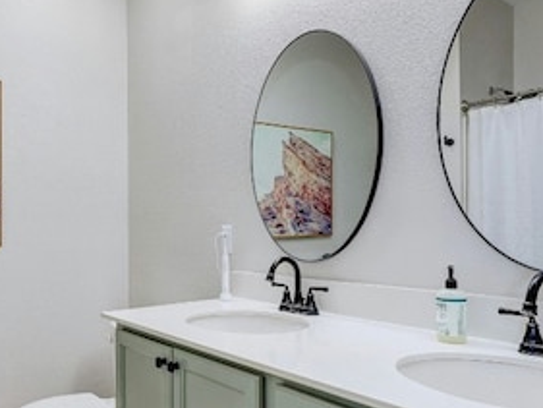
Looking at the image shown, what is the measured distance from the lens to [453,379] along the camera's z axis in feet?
4.01

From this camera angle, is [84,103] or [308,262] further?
[84,103]

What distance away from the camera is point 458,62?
1.46 metres

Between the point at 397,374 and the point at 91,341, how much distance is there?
201 cm

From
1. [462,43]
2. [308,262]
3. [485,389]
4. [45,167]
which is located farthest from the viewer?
[45,167]

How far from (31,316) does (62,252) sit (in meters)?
0.36

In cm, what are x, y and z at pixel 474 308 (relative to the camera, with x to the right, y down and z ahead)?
(51, 28, 137)

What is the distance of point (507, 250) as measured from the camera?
1.34 metres

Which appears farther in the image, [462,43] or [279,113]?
[279,113]

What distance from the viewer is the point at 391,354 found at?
1.20 m

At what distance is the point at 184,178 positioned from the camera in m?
2.38

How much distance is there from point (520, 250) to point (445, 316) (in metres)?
0.24

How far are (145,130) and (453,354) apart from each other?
6.40 ft

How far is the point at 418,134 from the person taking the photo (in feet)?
5.06

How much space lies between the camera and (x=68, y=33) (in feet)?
8.48

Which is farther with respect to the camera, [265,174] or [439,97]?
[265,174]

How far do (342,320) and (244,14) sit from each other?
1.29 meters

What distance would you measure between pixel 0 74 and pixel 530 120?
2230 millimetres

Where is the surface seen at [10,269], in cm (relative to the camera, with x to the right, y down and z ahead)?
(-131, 33, 232)

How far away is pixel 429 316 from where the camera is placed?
146 cm

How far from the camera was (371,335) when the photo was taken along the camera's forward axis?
55.5 inches

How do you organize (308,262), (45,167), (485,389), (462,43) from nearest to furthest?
(485,389), (462,43), (308,262), (45,167)

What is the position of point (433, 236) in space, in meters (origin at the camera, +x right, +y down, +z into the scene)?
(0.45, 0.10, 1.49)
